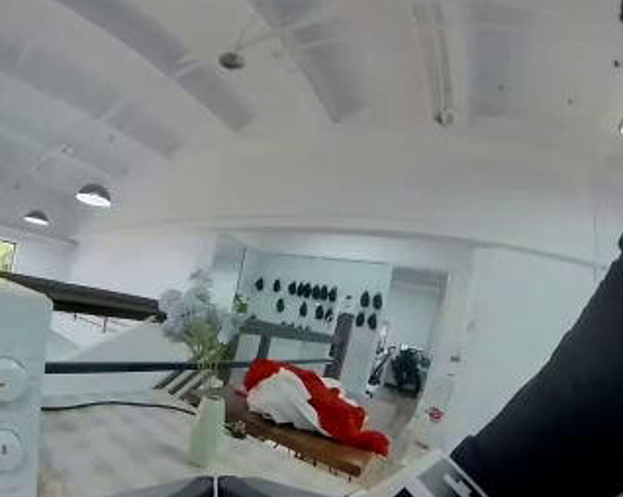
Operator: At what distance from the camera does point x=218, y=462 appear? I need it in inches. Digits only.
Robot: 16.3
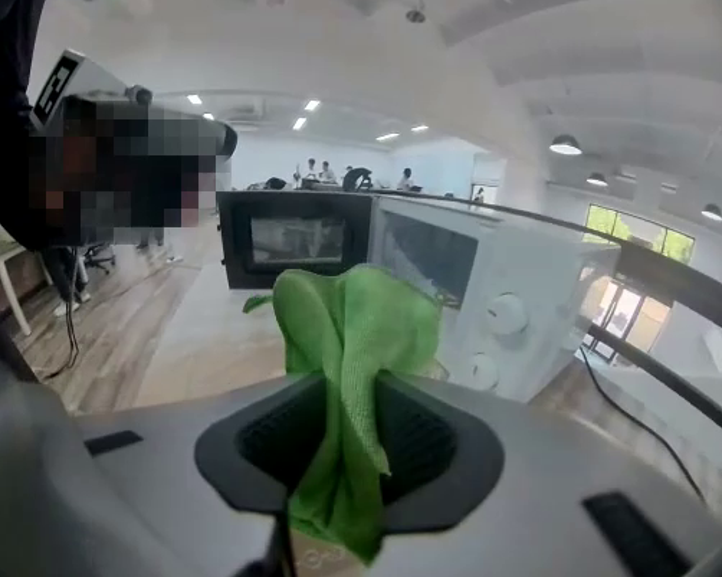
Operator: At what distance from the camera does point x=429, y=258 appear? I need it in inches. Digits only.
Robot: 24.1
